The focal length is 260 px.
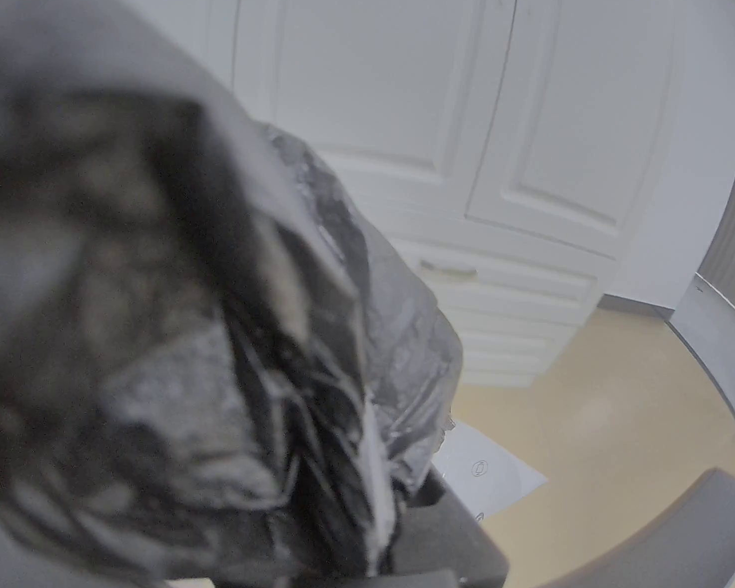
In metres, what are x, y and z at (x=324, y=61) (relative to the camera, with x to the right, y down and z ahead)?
(-0.056, -0.321, 0.275)

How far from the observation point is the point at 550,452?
534 mm

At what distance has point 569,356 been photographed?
0.840 m

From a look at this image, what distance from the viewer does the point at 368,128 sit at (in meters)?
0.334

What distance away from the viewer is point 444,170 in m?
0.366

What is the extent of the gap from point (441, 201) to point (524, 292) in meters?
0.269

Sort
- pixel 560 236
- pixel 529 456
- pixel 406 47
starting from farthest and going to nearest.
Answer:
pixel 529 456, pixel 560 236, pixel 406 47

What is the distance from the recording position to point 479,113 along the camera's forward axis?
0.310 meters

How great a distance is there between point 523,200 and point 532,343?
370mm

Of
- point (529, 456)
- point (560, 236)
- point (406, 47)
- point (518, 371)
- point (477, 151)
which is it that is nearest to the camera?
point (406, 47)

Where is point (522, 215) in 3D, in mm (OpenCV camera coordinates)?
(269, -131, 398)

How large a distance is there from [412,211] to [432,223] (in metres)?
0.041

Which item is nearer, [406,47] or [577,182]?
[406,47]

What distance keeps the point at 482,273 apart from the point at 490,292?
5.2 cm

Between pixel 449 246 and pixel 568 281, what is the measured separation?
290 millimetres

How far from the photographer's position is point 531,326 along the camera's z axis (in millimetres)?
546

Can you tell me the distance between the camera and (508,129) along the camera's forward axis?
0.319 m

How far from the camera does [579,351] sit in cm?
87.0

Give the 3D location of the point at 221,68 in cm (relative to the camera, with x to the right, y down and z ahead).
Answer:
(-21.9, -34.0, 27.0)

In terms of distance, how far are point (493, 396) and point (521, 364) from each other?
0.119 metres

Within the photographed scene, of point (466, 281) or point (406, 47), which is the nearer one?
point (406, 47)

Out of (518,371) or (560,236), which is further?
(518,371)

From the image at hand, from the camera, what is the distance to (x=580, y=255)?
0.433m
